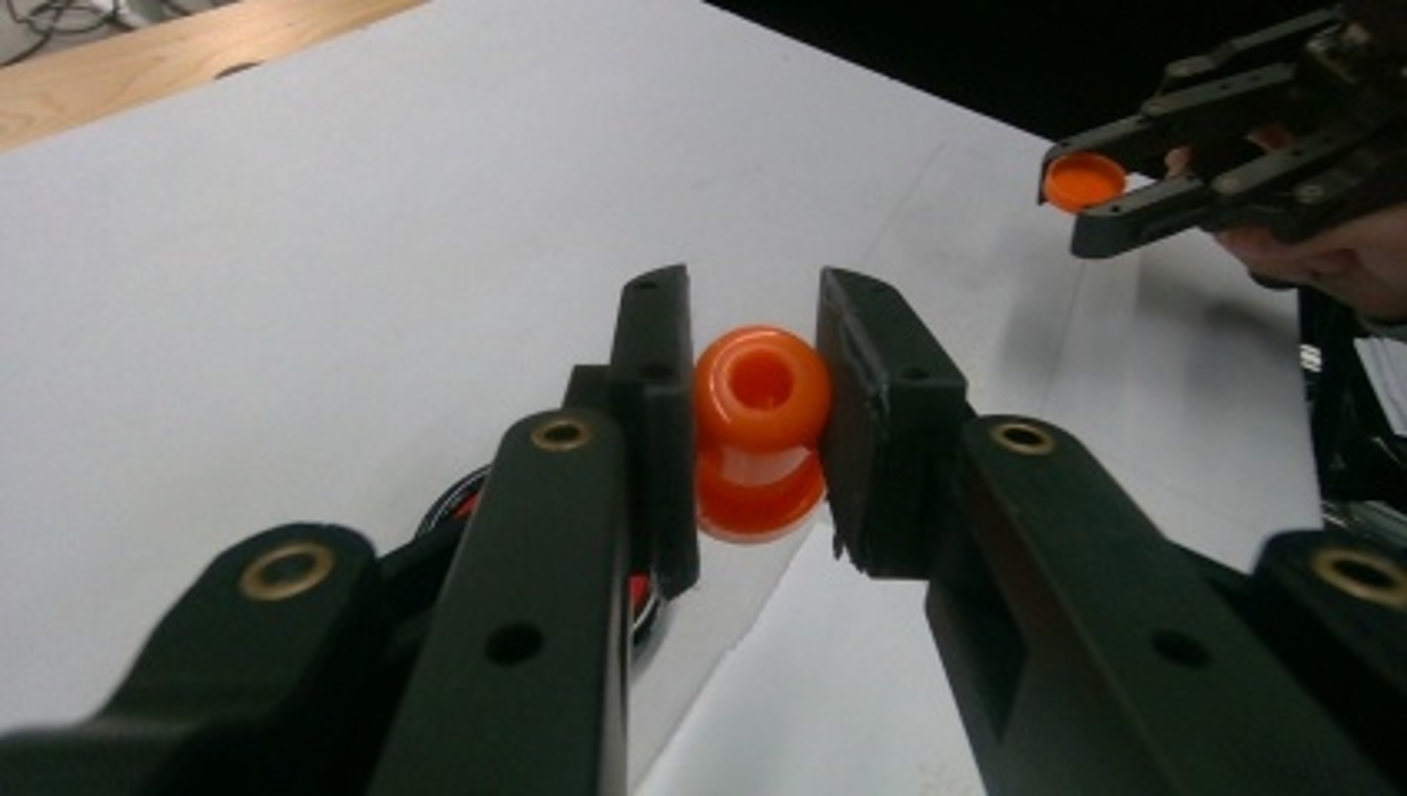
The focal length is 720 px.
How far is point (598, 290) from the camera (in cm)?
27.9
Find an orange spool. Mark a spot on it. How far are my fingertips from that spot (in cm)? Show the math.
Where the fingertips would meet: at (735, 367), depth ≈ 10.8 cm
Orange spool: at (758, 379), depth ≈ 10.0 cm
Ahead = object depth - fingertip depth = 10.0 - 10.8 = -0.8 cm
Right of the fingertips ≈ 0.3 cm
Down from the fingertips ≈ 0.2 cm
Distance = √(ahead² + right² + down²) = √((-0.8)² + 0.3² + 0.2²) = 0.9 cm
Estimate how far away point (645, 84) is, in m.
0.39
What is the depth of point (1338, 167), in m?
0.23
